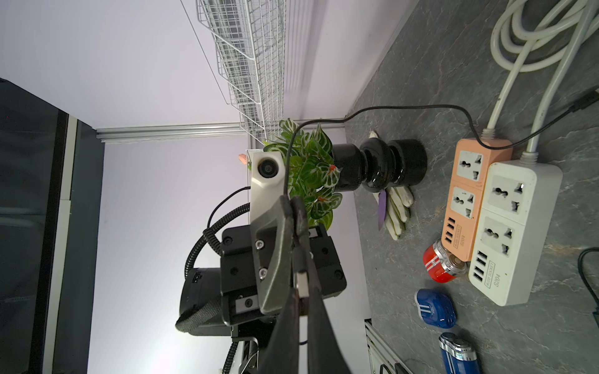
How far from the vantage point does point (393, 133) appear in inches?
19.66

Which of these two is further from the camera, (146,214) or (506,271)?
(146,214)

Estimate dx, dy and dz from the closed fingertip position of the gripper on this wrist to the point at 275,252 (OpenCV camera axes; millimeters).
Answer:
(-17, -7, 42)

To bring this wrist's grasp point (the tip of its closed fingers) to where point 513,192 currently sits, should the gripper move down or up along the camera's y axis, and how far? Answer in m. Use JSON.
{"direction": "up", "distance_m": 0.040}

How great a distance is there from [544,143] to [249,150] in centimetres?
72.1

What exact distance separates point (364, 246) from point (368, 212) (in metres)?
0.130

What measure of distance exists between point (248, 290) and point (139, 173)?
2.715ft

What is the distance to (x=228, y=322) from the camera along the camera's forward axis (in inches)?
6.29

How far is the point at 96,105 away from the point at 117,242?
0.429 meters

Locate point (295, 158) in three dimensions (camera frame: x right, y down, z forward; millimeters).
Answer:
(-8, -32, 308)

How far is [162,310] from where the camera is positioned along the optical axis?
716 mm

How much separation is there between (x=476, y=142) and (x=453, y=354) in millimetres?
298

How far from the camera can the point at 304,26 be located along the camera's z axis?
46.9 centimetres

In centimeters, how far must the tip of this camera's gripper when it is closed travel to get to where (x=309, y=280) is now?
0.9

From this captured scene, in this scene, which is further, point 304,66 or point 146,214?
point 146,214

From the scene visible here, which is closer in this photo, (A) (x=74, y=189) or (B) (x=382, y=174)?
(B) (x=382, y=174)

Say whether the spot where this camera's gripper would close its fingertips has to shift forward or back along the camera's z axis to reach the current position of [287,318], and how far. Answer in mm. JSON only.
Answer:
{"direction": "back", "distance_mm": 18}

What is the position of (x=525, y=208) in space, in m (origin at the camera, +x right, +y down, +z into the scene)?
(0.232, 0.026, 0.217)

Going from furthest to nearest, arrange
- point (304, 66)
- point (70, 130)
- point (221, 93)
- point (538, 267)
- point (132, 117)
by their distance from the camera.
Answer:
point (70, 130), point (132, 117), point (221, 93), point (304, 66), point (538, 267)

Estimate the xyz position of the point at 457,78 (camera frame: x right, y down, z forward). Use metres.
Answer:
(0.237, -0.147, 0.318)

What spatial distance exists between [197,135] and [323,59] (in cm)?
54.3

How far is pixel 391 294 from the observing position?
562mm

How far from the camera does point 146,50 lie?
18.61 inches

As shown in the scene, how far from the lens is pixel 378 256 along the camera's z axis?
619 millimetres

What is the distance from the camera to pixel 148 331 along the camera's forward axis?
0.703 meters

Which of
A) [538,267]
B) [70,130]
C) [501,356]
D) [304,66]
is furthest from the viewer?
[70,130]

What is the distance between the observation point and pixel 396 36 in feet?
1.534
